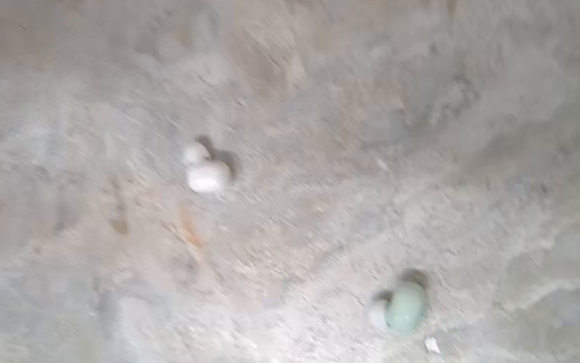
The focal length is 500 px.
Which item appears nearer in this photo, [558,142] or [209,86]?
[558,142]

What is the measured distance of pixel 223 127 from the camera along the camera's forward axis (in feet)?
0.824

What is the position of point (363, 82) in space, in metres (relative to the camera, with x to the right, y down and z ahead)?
(0.033, -0.041, 0.229)

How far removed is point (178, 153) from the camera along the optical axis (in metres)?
0.259

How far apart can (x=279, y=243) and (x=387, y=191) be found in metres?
0.058

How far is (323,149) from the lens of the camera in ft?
0.775

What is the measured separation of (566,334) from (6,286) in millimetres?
301

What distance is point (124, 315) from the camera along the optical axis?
0.273 metres

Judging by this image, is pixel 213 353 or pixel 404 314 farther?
pixel 213 353

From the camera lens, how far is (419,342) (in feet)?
0.743

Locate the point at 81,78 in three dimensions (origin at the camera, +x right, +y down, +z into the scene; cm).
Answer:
(-11.5, -5.2, 27.5)

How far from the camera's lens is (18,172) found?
0.291 m

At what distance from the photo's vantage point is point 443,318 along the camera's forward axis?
223 millimetres

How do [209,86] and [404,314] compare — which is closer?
[404,314]

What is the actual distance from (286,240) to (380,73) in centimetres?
8.5

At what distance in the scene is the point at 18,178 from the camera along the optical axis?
0.291m

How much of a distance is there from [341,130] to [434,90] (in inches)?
1.74

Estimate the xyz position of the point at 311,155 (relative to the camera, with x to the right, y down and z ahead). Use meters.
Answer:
(0.010, -0.010, 0.238)

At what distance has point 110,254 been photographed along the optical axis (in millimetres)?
274

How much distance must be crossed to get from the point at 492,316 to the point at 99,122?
218 millimetres

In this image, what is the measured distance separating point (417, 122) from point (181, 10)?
0.424 ft
